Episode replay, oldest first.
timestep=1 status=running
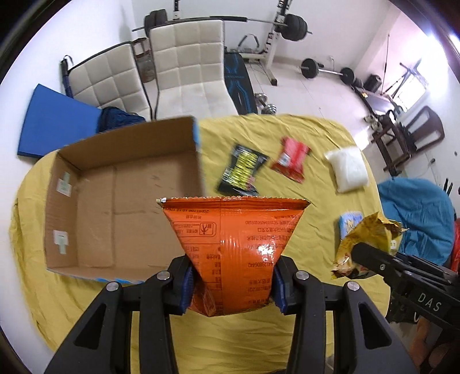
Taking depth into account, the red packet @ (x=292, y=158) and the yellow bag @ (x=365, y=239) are twelve inches apart.
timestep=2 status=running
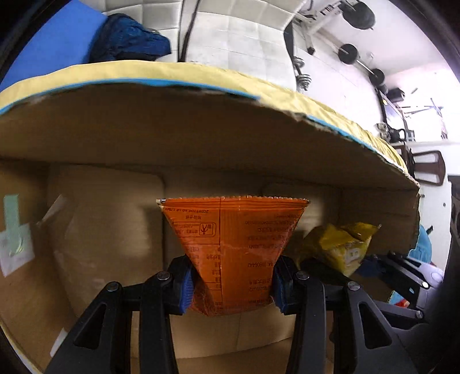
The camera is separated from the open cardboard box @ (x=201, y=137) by three inches.
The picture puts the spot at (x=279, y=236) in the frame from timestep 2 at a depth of three inches.
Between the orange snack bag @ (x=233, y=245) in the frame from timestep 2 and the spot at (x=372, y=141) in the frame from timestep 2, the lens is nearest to the orange snack bag @ (x=233, y=245) in the frame from timestep 2.
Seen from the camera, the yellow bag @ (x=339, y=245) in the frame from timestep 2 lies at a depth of four inches.
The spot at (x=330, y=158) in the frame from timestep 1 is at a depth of sixteen inches.
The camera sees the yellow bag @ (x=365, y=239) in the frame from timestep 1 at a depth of five inches.
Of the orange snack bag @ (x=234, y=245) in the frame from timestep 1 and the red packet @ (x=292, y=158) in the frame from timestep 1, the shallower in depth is the orange snack bag.
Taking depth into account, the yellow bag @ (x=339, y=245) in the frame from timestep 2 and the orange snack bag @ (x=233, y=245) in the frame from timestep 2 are three inches apart.
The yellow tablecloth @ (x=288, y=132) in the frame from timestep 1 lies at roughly seventeen inches from the camera.
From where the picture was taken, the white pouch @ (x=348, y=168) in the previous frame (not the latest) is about fourteen inches away.
